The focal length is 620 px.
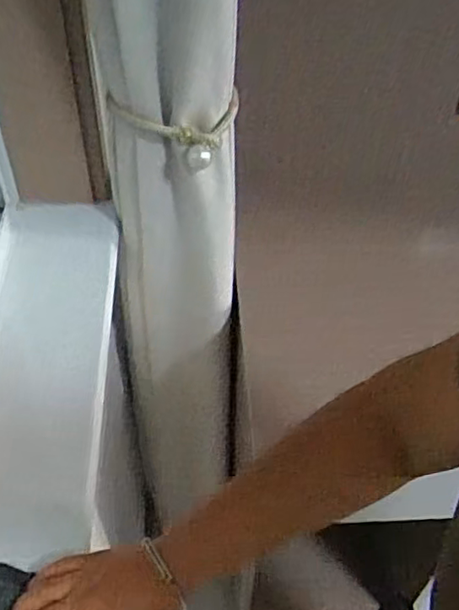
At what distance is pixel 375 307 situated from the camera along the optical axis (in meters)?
1.075

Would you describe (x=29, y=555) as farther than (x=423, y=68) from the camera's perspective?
No

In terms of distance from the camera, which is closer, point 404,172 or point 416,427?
point 416,427

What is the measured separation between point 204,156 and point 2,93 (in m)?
0.317

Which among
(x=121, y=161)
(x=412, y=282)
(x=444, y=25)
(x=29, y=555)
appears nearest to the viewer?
(x=29, y=555)

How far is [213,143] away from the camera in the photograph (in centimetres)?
72.1

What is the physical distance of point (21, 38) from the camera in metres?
0.785

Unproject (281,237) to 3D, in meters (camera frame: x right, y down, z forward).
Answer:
(0.084, -0.107, 1.018)

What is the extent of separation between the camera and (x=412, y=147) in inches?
41.58

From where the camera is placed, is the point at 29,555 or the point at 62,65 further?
the point at 62,65

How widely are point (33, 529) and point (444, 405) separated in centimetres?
38.0

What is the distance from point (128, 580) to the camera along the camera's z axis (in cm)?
47.8

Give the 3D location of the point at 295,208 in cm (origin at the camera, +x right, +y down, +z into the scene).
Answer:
(10.9, -15.5, 103.7)

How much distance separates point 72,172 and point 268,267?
0.332 m

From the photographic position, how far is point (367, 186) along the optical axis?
3.586 feet

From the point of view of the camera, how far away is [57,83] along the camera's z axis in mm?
847

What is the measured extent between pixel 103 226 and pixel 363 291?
1.501ft

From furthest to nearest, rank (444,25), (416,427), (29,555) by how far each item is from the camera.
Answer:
(444,25) > (29,555) > (416,427)

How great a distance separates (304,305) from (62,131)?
46.0 cm

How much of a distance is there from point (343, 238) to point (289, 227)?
93 mm

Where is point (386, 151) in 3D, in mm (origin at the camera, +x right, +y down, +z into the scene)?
(258, -250, 1052)

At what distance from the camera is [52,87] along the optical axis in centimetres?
85.1

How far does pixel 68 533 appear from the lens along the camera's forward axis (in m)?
0.566
